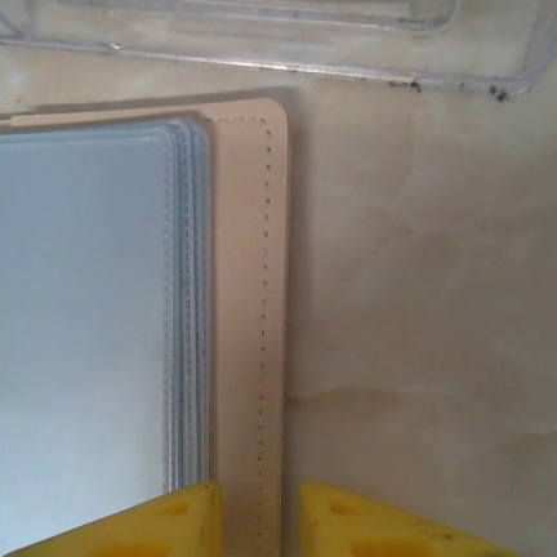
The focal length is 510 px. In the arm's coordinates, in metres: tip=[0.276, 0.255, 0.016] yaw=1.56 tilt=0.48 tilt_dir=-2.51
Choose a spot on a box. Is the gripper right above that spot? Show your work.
Box: at (271, 26)
Going straight down, the gripper lands at: (270, 493)
Error right in the image ≈ 0.000 m
Error up in the image ≈ 0.088 m
Image right, in the arm's axes = (cos(yaw), sin(yaw)) = (cos(1.56), sin(1.56)) = (0.011, 1.000)
Image up, in the arm's axes = (-sin(yaw), cos(yaw)) = (-1.000, 0.011)
Move = error right * image right + error up * image up = 0.000 * (0.011, 1.000) + 0.088 * (-1.000, 0.011) = (-0.088, 0.001) m
Target = tip + move = (0.276, 0.255) + (-0.088, 0.001) = (0.188, 0.256) m
Length of the move = sqrt((-0.088)^2 + 0.001^2) = 0.088 m
Lined up (within 0.02 m)? 0.088 >= 0.02, so no
